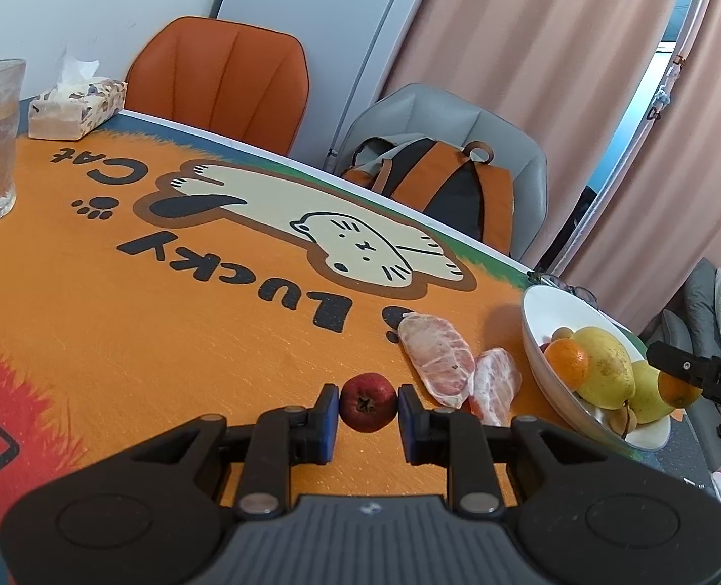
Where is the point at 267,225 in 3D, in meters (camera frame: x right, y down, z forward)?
(-0.084, -0.061, 0.329)

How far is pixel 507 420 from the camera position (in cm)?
24.1

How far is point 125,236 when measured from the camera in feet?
0.808

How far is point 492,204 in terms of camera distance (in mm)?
701

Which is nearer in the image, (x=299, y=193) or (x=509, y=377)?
(x=509, y=377)

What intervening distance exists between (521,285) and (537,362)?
0.655 ft

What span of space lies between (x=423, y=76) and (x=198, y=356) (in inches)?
55.91

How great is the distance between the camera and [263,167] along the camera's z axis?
1.403 ft

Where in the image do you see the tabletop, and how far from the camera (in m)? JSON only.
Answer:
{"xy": [181, 330], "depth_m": 0.206}

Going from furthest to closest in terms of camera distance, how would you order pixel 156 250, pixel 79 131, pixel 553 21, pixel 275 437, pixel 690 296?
pixel 690 296 → pixel 553 21 → pixel 79 131 → pixel 156 250 → pixel 275 437

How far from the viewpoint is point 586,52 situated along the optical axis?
107.6cm

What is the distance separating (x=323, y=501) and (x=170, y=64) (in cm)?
101.4

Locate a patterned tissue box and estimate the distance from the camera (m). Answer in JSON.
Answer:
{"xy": [77, 107], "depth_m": 0.303}

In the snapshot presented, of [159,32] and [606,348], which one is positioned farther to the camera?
[159,32]

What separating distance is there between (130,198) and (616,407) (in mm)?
458

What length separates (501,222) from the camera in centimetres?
69.7

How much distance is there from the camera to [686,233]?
1.345 metres

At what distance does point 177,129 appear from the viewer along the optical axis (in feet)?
1.455

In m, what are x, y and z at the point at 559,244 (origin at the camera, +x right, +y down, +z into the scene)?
(0.942, -0.235, 1.603)
